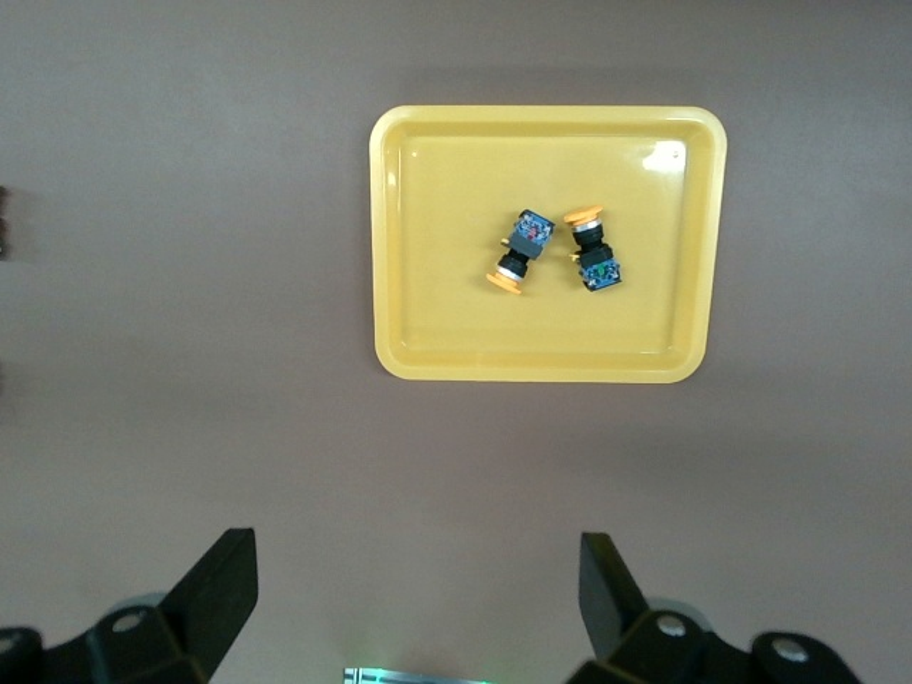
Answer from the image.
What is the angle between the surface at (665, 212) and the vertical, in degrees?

89 deg

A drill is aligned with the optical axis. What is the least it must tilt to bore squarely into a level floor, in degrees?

13 deg

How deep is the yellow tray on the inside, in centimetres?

2.5 centimeters

